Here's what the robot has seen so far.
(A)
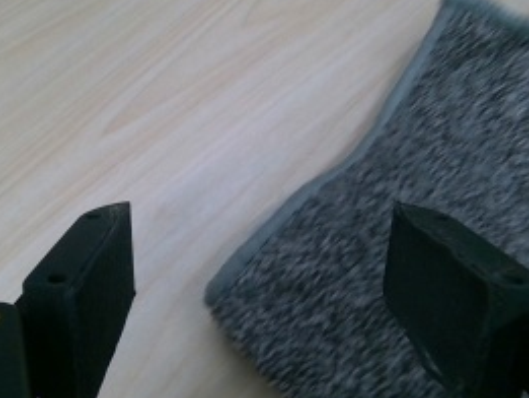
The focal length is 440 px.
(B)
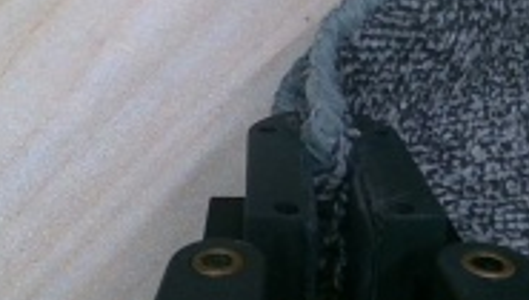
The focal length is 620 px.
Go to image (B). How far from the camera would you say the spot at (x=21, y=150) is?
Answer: Around 11.7cm.
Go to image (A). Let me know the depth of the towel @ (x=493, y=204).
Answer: Estimated at 14.3cm.
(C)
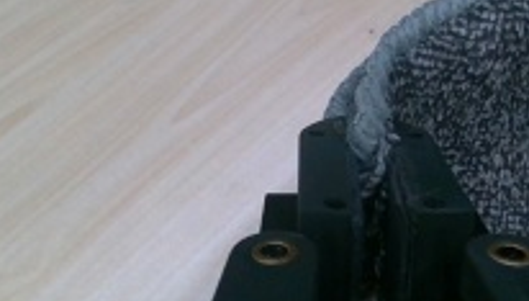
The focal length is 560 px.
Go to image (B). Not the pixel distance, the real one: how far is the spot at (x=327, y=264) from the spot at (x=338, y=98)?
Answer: Estimated: 2.5cm.
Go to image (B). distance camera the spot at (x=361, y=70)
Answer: Roughly 10.0cm.
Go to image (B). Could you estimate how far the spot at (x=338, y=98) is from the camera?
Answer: It's roughly 9.5cm from the lens.
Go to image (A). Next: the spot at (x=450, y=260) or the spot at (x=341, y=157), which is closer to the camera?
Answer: The spot at (x=450, y=260), it seems.
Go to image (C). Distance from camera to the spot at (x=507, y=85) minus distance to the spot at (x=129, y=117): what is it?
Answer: I'd say -14.3cm.
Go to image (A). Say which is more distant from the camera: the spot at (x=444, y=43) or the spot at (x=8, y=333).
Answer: Probably the spot at (x=444, y=43).
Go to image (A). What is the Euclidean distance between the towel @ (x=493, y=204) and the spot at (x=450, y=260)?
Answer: Just about 7.2cm.
